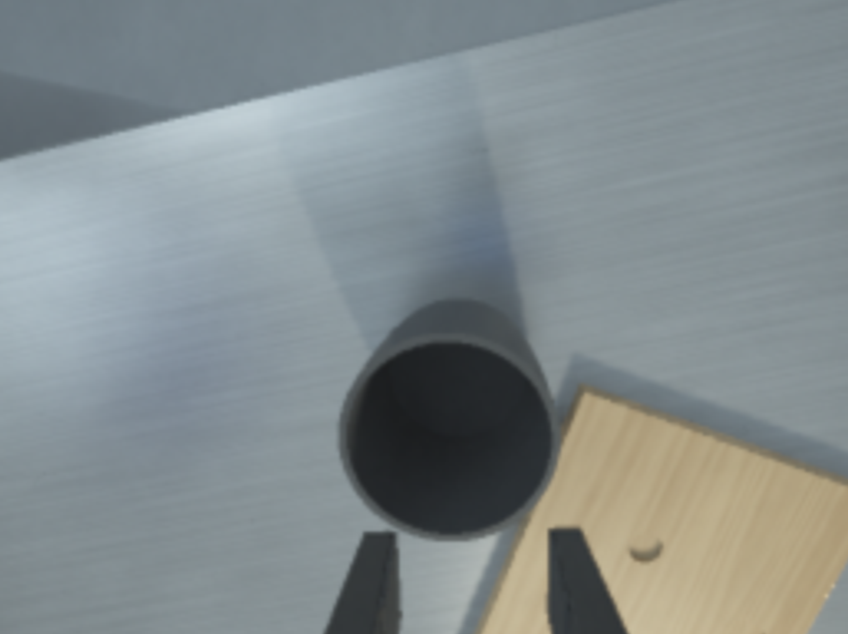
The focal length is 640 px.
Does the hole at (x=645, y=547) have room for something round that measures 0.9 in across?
no

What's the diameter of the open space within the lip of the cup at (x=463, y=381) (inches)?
2.2

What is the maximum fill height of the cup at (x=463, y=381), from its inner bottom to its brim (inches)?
2.5

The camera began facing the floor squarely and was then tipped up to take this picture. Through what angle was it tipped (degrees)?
14

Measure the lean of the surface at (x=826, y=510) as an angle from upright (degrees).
90

